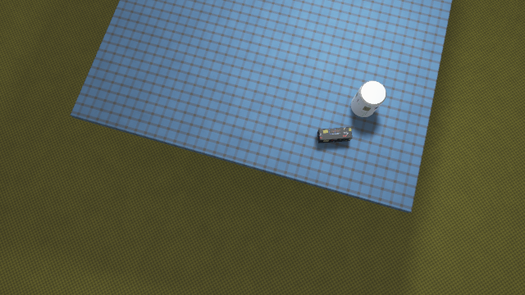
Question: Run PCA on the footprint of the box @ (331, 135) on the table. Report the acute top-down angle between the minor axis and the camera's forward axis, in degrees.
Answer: 4

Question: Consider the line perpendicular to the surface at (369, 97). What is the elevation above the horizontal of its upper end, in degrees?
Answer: 89

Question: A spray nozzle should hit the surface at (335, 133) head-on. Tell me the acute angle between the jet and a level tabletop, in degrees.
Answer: 90

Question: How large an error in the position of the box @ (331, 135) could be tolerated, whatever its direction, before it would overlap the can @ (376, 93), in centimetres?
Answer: 5.3

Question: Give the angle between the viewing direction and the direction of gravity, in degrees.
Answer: 13

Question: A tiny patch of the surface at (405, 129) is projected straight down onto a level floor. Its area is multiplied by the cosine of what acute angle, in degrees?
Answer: 0

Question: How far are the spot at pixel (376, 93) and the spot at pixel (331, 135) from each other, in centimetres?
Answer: 16.7

